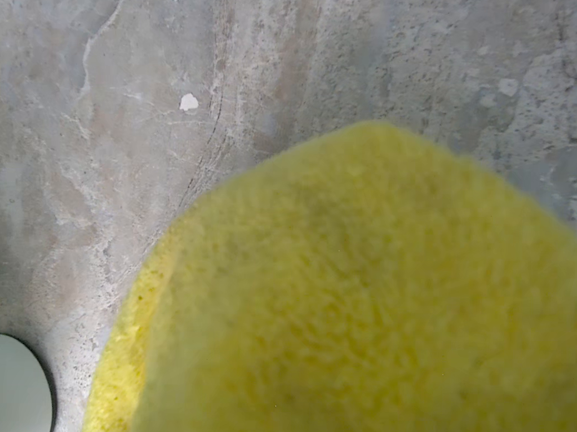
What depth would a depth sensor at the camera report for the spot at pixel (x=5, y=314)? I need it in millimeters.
It's about 170 millimetres away.
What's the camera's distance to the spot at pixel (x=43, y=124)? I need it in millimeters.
It's about 169 millimetres away.
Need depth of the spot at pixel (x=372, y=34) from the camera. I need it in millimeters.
Approximately 153 millimetres.
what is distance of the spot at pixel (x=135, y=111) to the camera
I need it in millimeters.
Around 164 millimetres.
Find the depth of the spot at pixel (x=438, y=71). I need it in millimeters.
I'd say 150 millimetres.
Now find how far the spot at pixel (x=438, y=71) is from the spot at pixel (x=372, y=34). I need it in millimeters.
About 28 millimetres, straight-line.
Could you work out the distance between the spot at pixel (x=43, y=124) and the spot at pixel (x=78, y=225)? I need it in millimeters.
My estimate is 51 millimetres.
